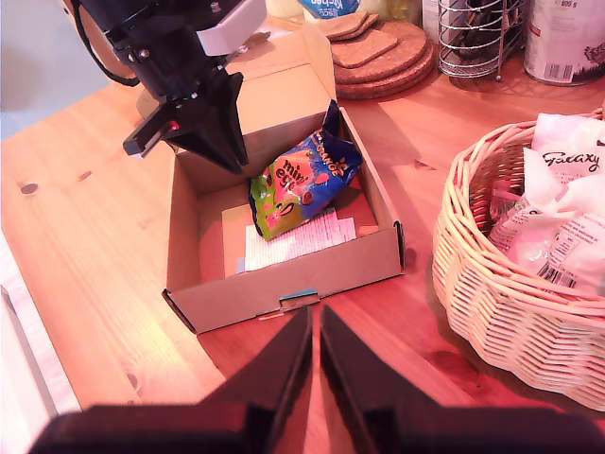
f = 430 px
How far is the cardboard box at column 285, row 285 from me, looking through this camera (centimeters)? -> 35.6 cm.
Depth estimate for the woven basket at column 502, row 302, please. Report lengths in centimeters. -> 24.3 cm.
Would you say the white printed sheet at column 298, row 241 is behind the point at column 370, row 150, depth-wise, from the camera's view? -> No.
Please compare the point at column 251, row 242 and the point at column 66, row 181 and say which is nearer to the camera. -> The point at column 251, row 242.
